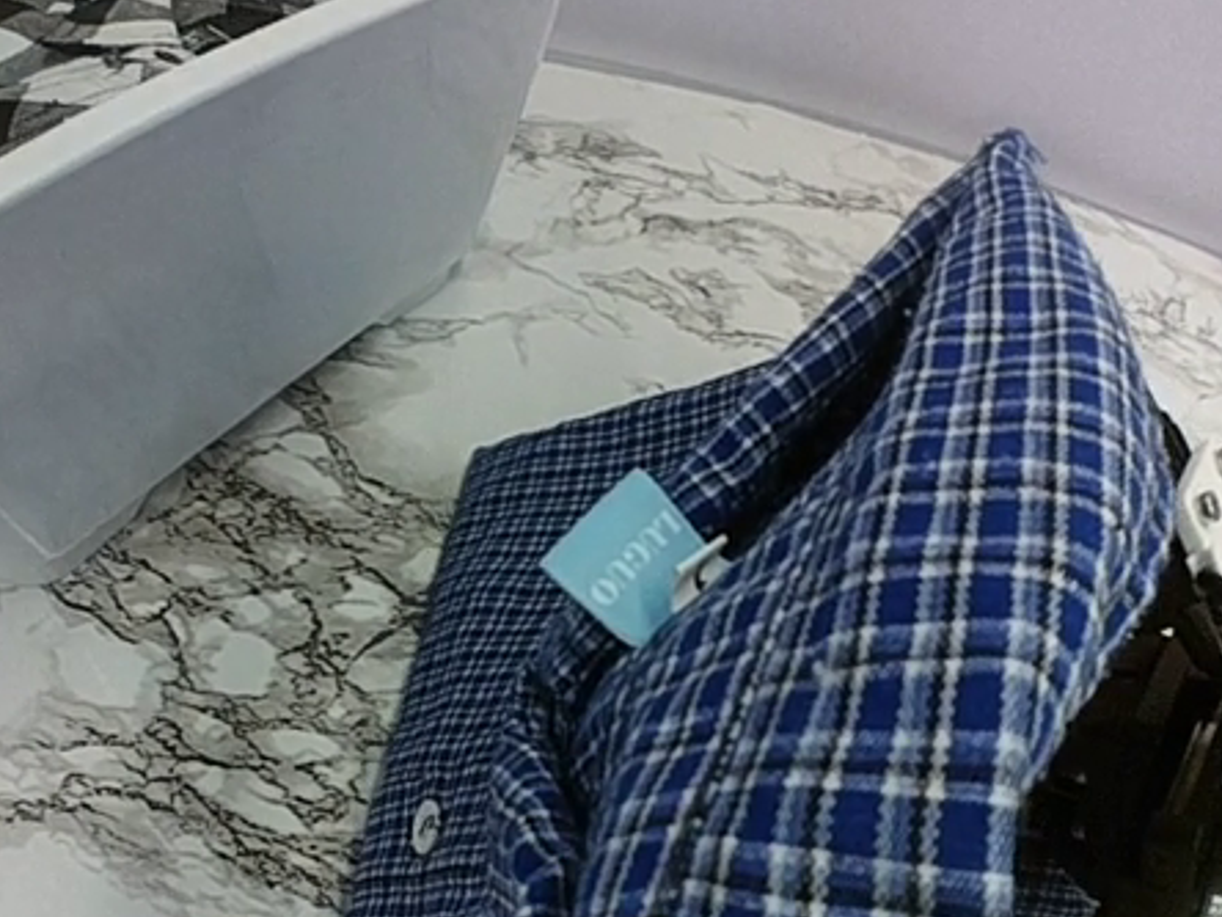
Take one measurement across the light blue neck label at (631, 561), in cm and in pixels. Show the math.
Physical span ~ 1.7 cm
Opposite edges: (586, 607), (679, 513)
Span in pixels = sqrt((679 - 586)**2 + (607 - 513)**2) = 132 px
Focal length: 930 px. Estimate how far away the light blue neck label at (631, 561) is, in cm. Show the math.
Distance from the camera = focal length * physical span / span in pixels = 930 * 1.7 / 132 = 12.0 cm
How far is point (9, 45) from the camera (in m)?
0.29
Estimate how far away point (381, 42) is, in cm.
19.2
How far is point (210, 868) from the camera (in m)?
0.23
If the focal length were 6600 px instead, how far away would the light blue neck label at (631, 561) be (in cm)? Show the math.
Distance from the camera = focal length * physical span / span in pixels = 6600 * 1.7 / 132 = 85.0 cm
